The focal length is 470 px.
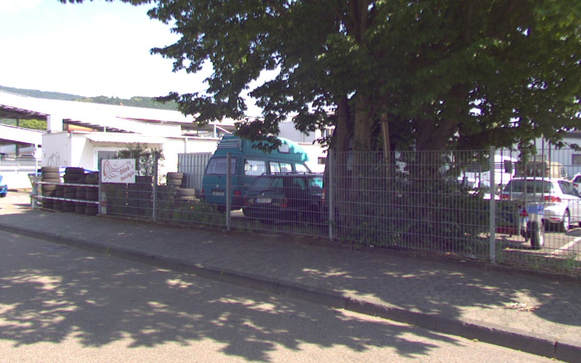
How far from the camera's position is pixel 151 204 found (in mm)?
12666

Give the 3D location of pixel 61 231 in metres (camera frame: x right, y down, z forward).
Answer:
(-5.12, 1.08, 10.22)

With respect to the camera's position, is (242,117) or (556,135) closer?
(556,135)

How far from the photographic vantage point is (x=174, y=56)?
10.6m

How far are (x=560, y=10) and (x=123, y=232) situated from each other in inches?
337

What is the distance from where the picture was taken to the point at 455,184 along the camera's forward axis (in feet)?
25.7

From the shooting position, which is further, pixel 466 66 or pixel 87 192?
pixel 87 192

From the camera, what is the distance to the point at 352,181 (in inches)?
324

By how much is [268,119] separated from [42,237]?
6510 millimetres

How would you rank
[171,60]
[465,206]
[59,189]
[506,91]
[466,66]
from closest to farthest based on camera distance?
[466,66] < [465,206] < [506,91] < [171,60] < [59,189]

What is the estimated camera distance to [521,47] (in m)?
8.23

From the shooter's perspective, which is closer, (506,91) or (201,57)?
(506,91)

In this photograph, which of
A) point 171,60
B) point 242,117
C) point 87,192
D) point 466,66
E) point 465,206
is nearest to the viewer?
point 466,66

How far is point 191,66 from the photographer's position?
10433 mm

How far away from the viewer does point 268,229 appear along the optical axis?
380 inches

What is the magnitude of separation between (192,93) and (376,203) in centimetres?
478

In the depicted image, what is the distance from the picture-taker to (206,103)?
33.4 feet

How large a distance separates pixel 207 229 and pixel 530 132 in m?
6.19

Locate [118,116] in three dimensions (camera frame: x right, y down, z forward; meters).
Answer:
(-20.08, -7.31, 53.06)

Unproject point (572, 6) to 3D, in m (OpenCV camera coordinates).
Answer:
(2.50, -1.51, 4.26)

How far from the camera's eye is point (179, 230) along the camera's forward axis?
10.0 meters

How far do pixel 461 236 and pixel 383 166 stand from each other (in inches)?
67.8

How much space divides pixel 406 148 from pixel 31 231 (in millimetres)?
8515
